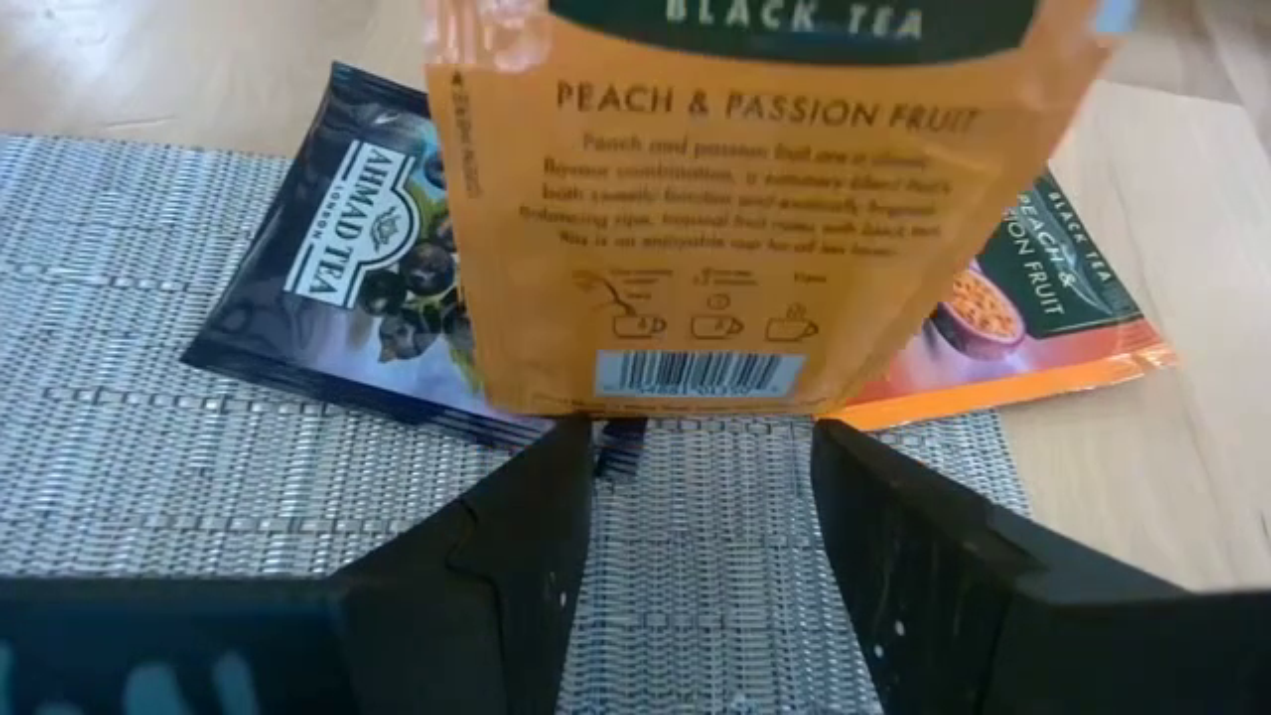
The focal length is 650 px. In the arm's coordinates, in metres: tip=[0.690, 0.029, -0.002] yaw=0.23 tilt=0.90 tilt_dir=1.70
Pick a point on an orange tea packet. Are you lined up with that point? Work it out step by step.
Orange tea packet: pixel (763, 189)
Spot straight below the gripper: (695, 468)
Offset right in the image ≈ -0.004 m
Offset up in the image ≈ 0.009 m
Image right, in the arm's axes = (cos(yaw), sin(yaw)) = (cos(0.23), sin(0.23)) = (0.974, 0.228)
Image up, in the arm's axes = (-sin(yaw), cos(yaw)) = (-0.228, 0.974)
Move = offset right · image right + offset up · image up = -0.004 · (0.974, 0.228) + 0.009 · (-0.228, 0.974) = (-0.006, 0.008) m
Target = tip + move = (0.690, 0.029) + (-0.006, 0.008) = (0.684, 0.037) m
Distance to move = √((-0.006)² + 0.008²) = 0.010 m
Lined up (within 0.02 m)? 0.010 < 0.02, so yes
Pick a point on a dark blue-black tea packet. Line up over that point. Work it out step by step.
Dark blue-black tea packet: pixel (368, 269)
Spot straight below the gripper: (695, 468)
Offset right in the image ≈ -0.059 m
Offset up in the image ≈ 0.032 m
Image right, in the arm's axes = (cos(yaw), sin(yaw)) = (cos(0.23), sin(0.23)) = (0.974, 0.228)
Image up, in the arm's axes = (-sin(yaw), cos(yaw)) = (-0.228, 0.974)
Move = offset right · image right + offset up · image up = -0.059 · (0.974, 0.228) + 0.032 · (-0.228, 0.974) = (-0.065, 0.018) m
Target = tip + move = (0.690, 0.029) + (-0.065, 0.018) = (0.625, 0.047) m
Distance to move = √((-0.065)² + 0.018²) = 0.067 m
Lined up before the move (within 0.02 m)? 0.067 ≥ 0.02, so no
